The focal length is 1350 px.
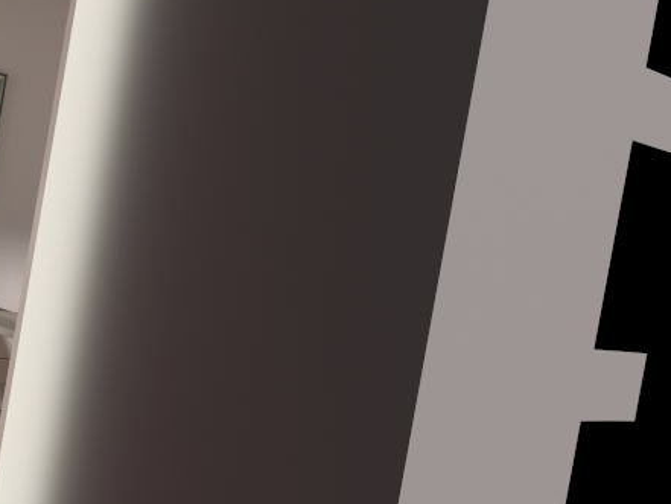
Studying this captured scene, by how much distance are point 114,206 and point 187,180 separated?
0.46ft

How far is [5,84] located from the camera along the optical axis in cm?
841

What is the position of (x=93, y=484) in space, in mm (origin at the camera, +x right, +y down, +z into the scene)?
(-312, 301, 1763)

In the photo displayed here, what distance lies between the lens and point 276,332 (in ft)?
5.16

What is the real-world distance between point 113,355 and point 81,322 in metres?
0.08

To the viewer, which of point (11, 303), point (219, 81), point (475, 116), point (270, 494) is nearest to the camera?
point (475, 116)

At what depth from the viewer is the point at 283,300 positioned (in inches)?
61.8

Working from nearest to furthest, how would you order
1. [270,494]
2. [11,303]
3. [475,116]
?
[475,116] < [270,494] < [11,303]

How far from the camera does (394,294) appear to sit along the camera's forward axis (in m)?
1.46

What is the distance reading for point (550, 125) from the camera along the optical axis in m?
1.53

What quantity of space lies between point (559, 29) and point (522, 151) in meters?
0.15

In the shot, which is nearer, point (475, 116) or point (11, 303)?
point (475, 116)

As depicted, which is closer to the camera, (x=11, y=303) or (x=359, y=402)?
(x=359, y=402)

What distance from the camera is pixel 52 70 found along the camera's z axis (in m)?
8.66

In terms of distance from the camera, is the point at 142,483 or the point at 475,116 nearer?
the point at 475,116

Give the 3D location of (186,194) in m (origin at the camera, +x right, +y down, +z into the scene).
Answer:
(-0.18, -0.07, 1.70)

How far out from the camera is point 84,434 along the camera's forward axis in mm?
1785

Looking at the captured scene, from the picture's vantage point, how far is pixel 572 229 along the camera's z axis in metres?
1.60

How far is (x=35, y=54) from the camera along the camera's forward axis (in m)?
8.56

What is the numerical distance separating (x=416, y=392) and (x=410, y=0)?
43cm

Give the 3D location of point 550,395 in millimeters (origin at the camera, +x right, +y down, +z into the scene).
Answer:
(260, 173, 1619)

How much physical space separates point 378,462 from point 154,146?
54 centimetres

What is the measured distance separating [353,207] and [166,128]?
340 mm
